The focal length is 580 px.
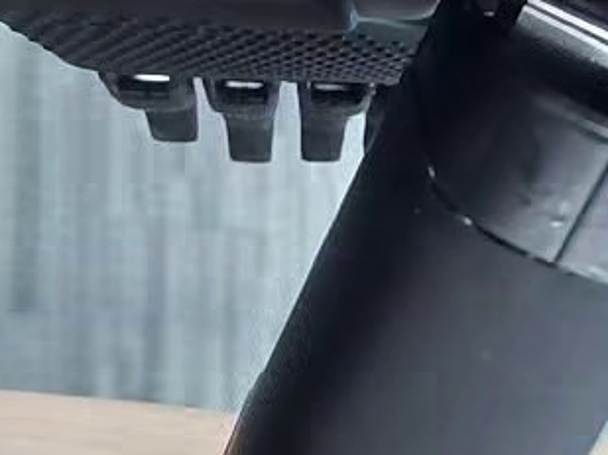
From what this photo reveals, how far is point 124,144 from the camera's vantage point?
835 millimetres

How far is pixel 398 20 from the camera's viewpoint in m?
0.064

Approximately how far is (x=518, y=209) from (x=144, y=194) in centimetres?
84.3

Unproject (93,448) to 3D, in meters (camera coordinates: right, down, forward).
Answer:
(-0.131, 0.138, 0.372)

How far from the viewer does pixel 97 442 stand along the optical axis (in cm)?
37.2

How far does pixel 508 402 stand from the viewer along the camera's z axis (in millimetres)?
49

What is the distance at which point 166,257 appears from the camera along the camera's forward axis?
87.0 centimetres

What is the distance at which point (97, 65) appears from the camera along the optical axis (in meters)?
0.096

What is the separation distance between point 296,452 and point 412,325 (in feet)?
0.056

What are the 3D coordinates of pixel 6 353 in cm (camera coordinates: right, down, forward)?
(-33.8, 14.4, 68.8)

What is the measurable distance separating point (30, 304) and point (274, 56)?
71.1 cm

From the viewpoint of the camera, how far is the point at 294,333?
57 millimetres

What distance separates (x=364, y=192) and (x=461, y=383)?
0.019 m

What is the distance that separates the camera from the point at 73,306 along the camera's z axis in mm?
756

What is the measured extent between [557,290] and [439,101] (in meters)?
0.018

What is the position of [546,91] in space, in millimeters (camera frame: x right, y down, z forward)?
(18, -10, 44)

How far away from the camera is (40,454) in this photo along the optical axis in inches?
15.90

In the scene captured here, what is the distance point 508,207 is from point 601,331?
1.4 centimetres
